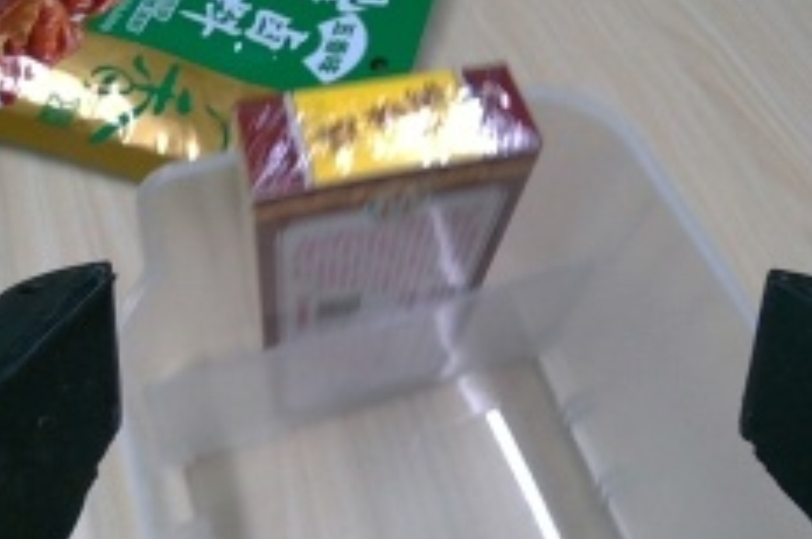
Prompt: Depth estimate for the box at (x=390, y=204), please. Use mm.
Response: 157 mm

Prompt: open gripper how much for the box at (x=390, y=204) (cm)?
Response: 5.9 cm

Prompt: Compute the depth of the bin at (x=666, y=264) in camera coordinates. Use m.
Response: 0.197 m

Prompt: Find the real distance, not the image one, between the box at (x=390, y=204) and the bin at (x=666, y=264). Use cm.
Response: 8.5 cm

